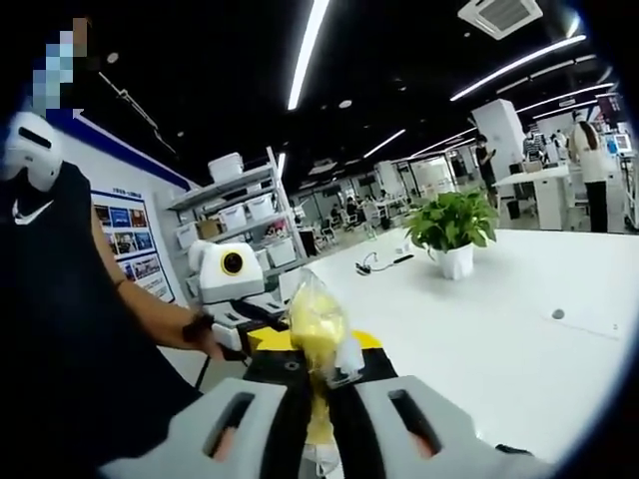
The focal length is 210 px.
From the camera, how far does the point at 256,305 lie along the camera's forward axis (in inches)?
8.42

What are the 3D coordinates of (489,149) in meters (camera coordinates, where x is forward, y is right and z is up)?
(3.493, 4.043, 2.082)

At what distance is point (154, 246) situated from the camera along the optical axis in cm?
167.2

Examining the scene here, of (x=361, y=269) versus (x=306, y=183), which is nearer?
(x=361, y=269)

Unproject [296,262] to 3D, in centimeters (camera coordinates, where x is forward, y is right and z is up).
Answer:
(209.0, -24.7, -26.9)

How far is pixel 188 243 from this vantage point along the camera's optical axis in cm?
203.2

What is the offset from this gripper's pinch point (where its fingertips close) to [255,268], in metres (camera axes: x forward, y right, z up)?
(0.107, -0.088, 0.017)

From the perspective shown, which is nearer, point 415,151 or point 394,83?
point 394,83

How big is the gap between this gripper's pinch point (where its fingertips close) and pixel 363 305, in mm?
685

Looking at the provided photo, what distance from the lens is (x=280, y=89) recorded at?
222.1cm

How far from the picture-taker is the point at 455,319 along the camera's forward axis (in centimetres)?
45.6

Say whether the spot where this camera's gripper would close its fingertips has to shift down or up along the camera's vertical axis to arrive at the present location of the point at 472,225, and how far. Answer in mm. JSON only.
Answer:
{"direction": "up", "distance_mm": 92}

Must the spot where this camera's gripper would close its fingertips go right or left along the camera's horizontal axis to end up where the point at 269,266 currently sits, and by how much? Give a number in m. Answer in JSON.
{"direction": "left", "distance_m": 0.538}

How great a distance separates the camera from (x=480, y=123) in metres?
3.387

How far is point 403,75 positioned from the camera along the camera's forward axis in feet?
7.553

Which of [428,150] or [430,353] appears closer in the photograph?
[430,353]

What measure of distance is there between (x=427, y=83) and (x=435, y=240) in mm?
3510

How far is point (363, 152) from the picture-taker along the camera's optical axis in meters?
5.400

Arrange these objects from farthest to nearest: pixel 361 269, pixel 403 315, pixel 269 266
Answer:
pixel 269 266 → pixel 361 269 → pixel 403 315

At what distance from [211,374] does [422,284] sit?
2.168 m

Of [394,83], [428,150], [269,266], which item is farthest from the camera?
[428,150]

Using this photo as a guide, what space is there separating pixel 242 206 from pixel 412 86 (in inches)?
129.86

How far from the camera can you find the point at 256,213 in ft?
7.075

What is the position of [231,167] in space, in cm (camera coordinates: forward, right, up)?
(224.2, -106.1, 81.8)

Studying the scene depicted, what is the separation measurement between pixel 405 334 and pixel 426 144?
5940 millimetres

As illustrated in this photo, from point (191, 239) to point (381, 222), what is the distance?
4540mm

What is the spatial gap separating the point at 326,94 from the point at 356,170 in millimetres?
3099
